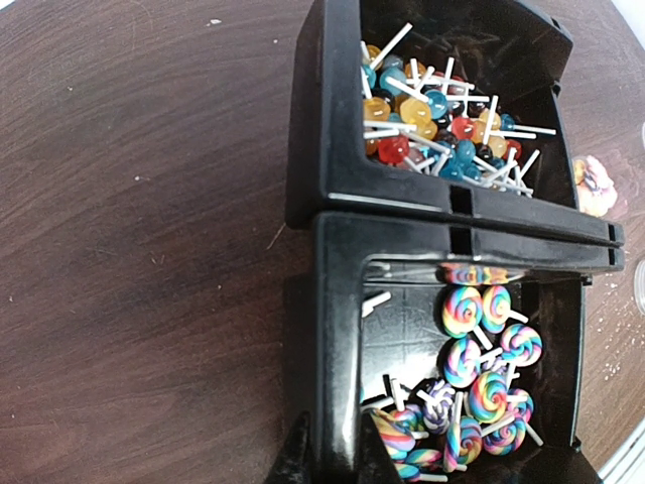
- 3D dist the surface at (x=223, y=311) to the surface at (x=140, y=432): 0.10 meters.
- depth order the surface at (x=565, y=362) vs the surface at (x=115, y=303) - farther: The surface at (x=115, y=303).
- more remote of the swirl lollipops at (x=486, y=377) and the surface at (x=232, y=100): The surface at (x=232, y=100).
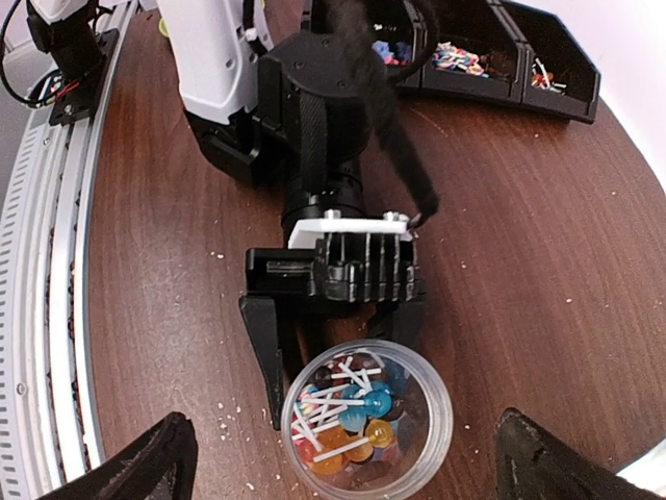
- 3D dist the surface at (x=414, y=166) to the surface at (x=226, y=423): 0.22 meters.
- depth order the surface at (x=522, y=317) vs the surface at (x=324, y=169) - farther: The surface at (x=522, y=317).
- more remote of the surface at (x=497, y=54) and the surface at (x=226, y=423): The surface at (x=497, y=54).
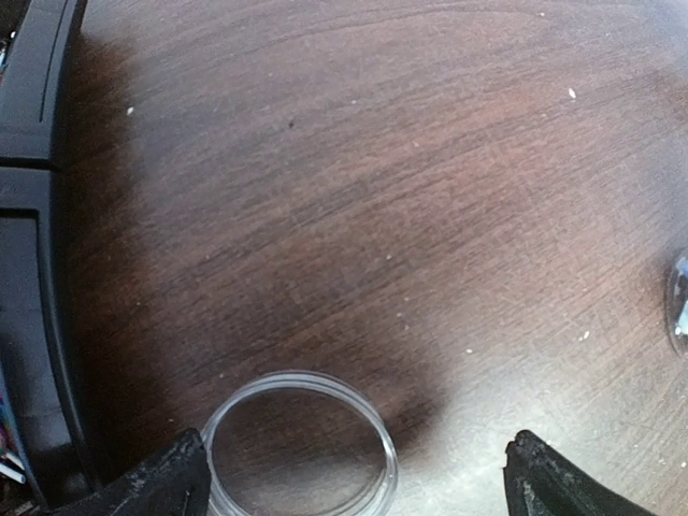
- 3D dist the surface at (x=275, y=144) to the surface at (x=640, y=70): 0.22 meters.
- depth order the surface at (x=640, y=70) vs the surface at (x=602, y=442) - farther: The surface at (x=640, y=70).
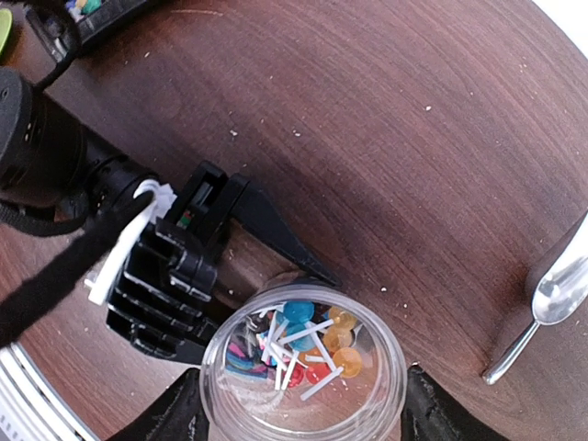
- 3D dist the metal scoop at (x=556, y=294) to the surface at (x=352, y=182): 0.20 meters.
